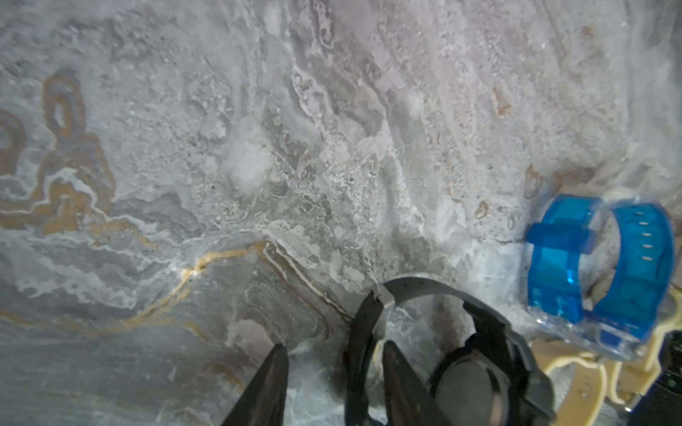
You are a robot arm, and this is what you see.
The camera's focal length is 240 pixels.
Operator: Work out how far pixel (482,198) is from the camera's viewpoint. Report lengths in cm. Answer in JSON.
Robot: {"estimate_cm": 11.6}
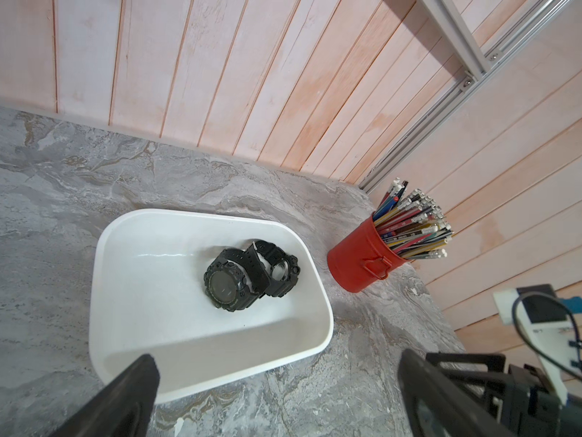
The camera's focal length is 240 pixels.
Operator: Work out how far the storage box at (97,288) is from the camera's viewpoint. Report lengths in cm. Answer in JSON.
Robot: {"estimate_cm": 17.5}
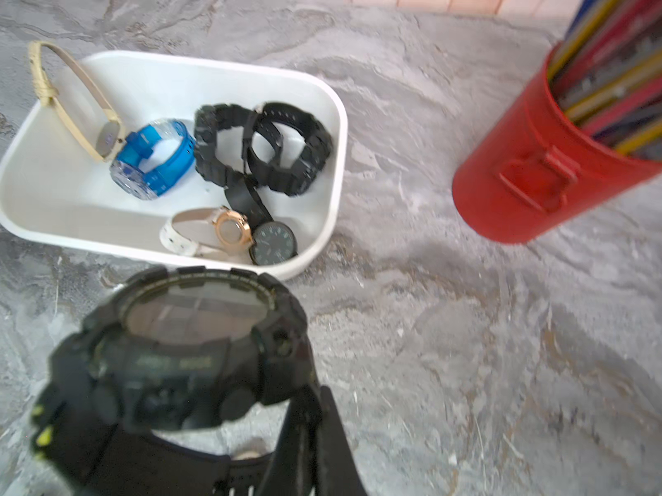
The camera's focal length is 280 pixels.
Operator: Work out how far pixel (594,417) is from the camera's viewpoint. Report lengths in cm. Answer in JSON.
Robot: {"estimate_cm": 22.5}
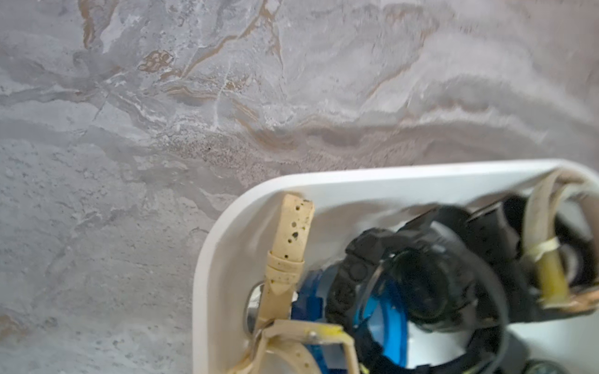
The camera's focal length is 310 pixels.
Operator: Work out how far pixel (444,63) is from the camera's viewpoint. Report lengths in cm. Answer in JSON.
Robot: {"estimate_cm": 27.8}
